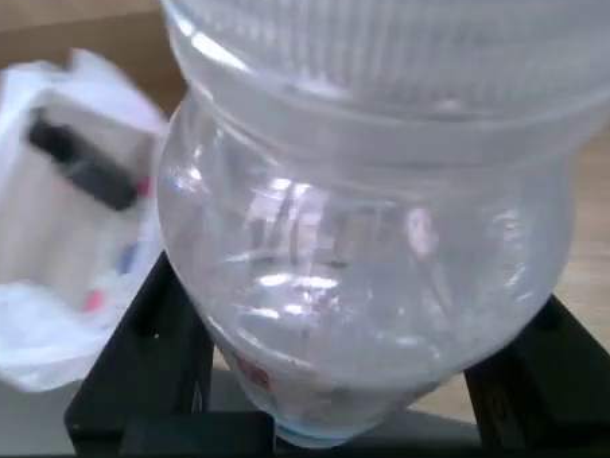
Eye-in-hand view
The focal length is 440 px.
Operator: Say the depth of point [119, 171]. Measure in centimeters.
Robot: I'd estimate 50 cm.
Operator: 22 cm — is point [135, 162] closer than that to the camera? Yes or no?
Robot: no
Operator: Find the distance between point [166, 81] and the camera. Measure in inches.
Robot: The camera is 20 in from point [166, 81].
